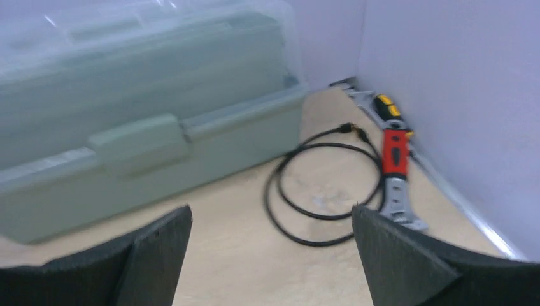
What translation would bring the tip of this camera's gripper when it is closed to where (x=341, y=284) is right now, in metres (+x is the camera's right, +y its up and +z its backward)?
(0.072, -0.107, -0.140)

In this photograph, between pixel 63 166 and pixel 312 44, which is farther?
pixel 312 44

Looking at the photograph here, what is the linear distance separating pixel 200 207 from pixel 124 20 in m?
0.247

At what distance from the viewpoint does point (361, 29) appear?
0.536 metres

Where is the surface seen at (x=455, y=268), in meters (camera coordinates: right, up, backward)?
(0.044, -0.027, -0.066)

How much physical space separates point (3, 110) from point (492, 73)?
0.505 meters

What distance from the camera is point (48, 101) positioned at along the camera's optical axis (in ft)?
0.871

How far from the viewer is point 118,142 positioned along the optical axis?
0.941 feet

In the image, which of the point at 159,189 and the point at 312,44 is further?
the point at 312,44

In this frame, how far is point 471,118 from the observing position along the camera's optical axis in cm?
35.0

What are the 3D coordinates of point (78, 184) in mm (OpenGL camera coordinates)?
(-223, -31, -309)

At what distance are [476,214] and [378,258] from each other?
31.2 centimetres

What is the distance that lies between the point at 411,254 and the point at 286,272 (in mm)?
239

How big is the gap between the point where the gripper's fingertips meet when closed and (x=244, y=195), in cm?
24.2

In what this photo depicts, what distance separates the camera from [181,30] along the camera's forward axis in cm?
28.4

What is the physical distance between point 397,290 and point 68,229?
41.2 cm

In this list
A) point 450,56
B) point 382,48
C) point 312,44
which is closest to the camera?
point 450,56

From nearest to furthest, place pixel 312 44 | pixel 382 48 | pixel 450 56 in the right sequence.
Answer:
pixel 450 56 → pixel 382 48 → pixel 312 44

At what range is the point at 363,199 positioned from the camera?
1.189 ft

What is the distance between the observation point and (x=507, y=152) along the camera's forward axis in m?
0.314

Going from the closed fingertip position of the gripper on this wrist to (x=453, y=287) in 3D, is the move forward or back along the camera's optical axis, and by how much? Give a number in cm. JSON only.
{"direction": "back", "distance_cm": 8.3}

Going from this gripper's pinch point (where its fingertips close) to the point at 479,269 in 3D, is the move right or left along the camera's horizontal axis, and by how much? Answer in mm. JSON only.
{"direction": "right", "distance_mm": 46}

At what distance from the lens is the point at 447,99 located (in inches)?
15.01

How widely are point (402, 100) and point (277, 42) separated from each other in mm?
272

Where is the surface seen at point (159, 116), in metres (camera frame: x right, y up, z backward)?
(-0.127, 0.044, -0.303)

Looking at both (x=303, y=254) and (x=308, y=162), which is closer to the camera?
(x=303, y=254)

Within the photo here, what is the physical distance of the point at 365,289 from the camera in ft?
0.927
